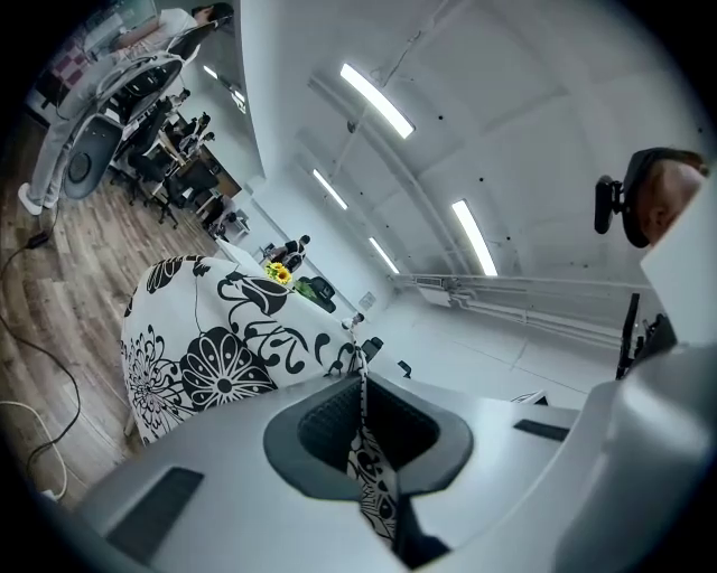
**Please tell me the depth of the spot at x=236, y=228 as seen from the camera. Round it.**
400 cm

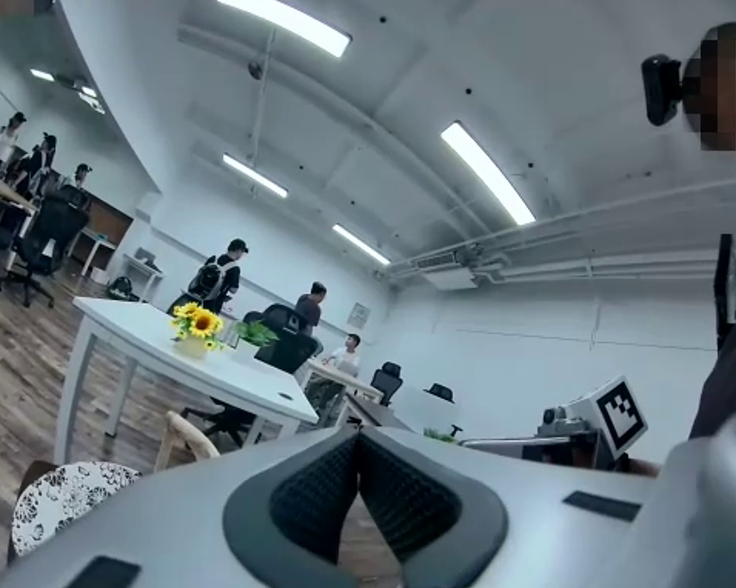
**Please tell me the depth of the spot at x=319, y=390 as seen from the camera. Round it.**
323 cm

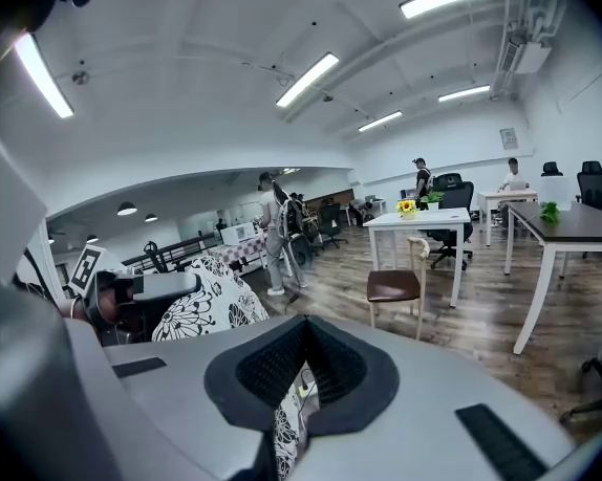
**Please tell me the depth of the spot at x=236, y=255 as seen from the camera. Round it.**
197 cm

